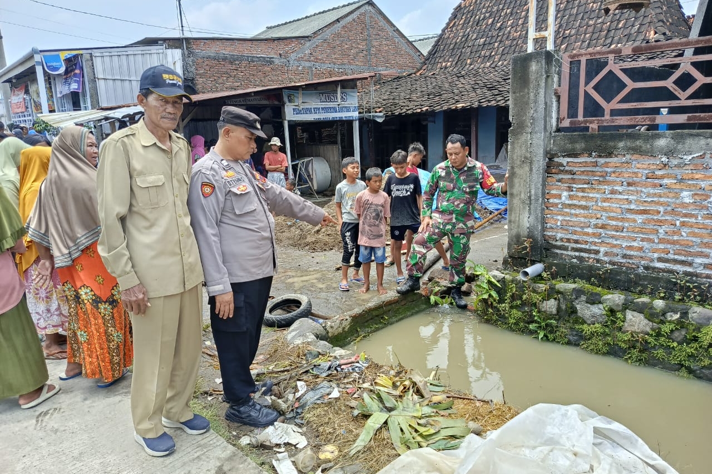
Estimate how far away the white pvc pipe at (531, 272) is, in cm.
491.0
